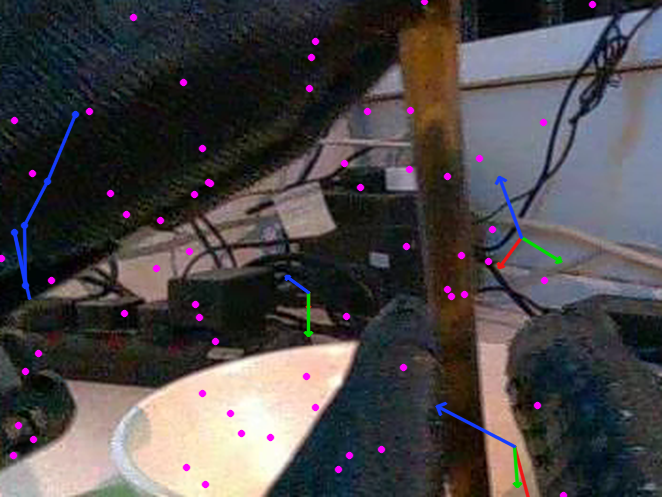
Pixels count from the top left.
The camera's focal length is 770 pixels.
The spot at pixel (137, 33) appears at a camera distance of 3 inches.
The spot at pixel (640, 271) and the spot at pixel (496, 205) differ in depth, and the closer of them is the spot at pixel (640, 271).
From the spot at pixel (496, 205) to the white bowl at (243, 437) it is 18 inches.
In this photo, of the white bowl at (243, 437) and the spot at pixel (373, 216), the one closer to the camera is the white bowl at (243, 437).
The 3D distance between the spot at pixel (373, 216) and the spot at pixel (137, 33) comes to 23 inches.
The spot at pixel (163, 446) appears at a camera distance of 10 inches.
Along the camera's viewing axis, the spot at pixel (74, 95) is 3 inches out.
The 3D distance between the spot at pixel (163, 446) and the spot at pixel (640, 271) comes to 16 inches.
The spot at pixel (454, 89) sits 3 inches from the camera.
